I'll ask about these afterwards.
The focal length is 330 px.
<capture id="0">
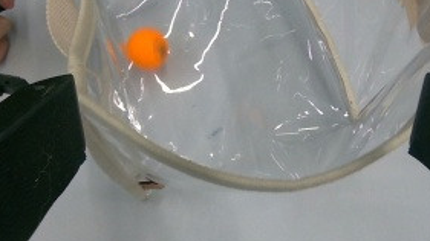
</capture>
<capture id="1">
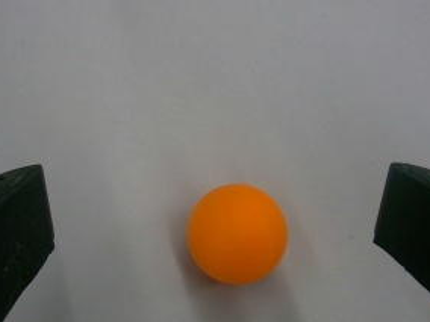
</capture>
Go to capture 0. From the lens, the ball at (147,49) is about 34.4 cm away.
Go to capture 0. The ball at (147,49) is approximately 4.4 cm in width.
